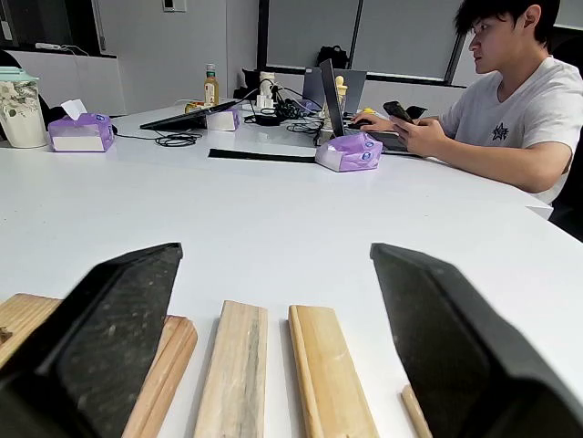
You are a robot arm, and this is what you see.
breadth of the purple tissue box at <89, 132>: 74 mm
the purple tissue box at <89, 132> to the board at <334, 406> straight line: 655 mm
